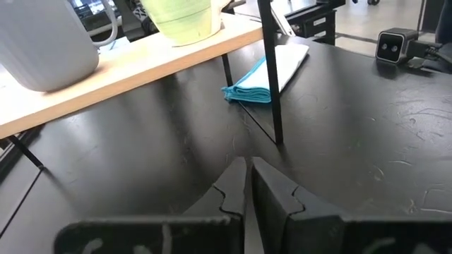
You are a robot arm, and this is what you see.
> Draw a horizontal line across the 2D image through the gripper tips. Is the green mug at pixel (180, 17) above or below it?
above
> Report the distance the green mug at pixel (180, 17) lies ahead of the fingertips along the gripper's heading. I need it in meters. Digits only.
0.144
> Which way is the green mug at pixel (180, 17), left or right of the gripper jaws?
left
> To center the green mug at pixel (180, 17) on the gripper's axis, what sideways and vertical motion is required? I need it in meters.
left by 0.056; up by 0.081
